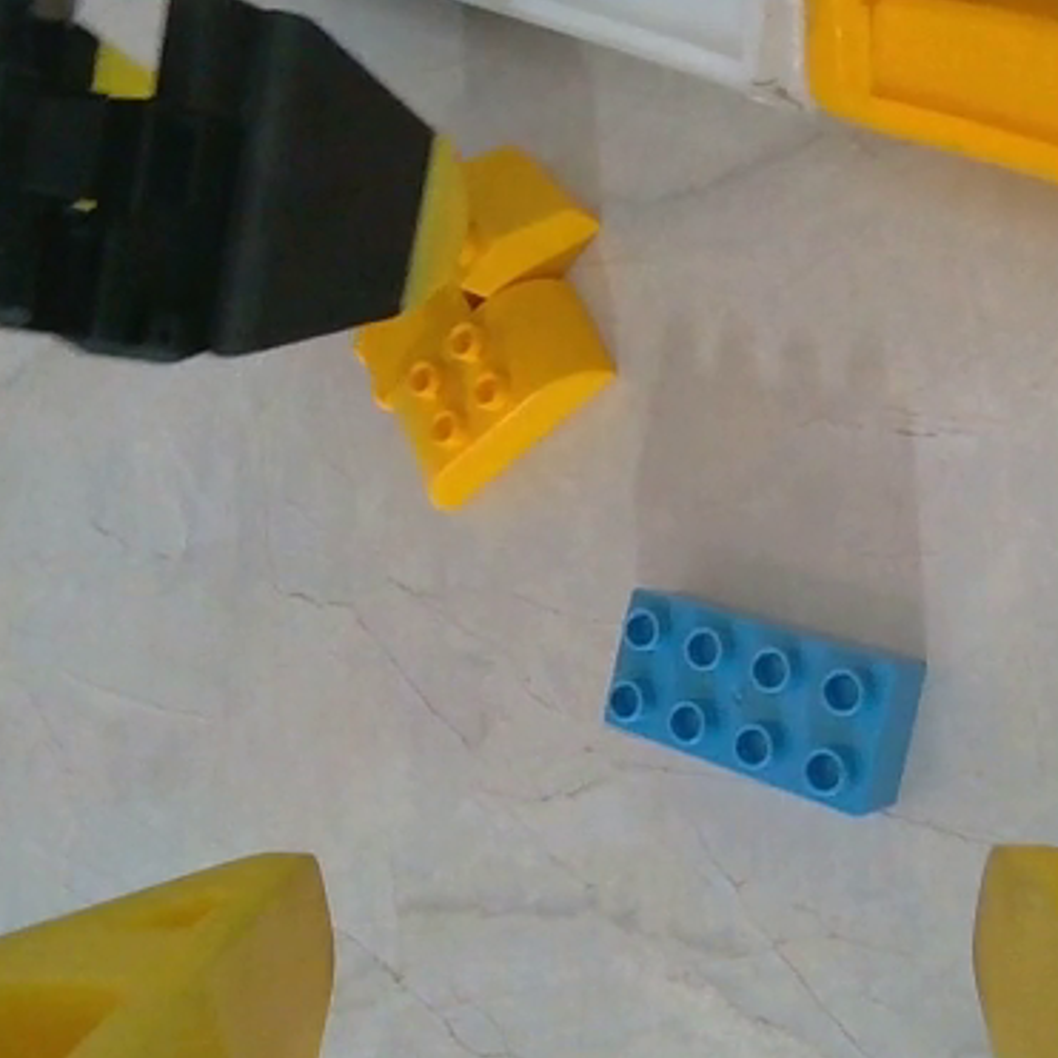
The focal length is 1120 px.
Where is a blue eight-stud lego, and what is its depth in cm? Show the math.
Location: (765, 700)
Opposite edges: (617, 665), (912, 744)
Size in pixels = sqrt((912 - 617)**2 + (744 - 665)**2) = 305 px
Physical size ~ 6.6 cm
Depth = focal length * physical size / size in pixels = 1120 * 6.6 / 305 = 24.2 cm
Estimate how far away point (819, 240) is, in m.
0.260
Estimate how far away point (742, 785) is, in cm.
25.3
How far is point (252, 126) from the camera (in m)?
0.188
